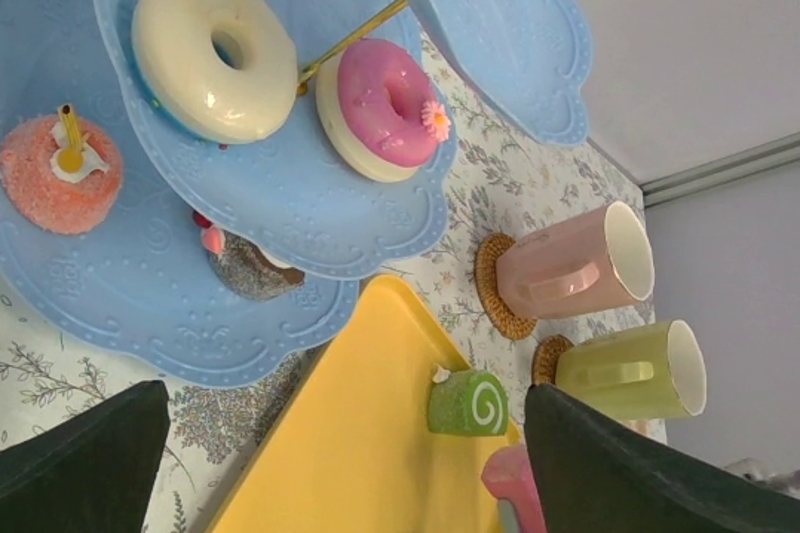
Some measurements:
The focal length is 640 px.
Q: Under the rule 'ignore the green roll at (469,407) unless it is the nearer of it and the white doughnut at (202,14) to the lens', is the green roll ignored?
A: yes
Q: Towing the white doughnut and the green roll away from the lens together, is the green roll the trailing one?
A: no
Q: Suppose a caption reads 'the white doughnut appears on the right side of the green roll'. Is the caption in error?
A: yes
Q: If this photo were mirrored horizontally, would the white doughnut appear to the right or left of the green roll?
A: right
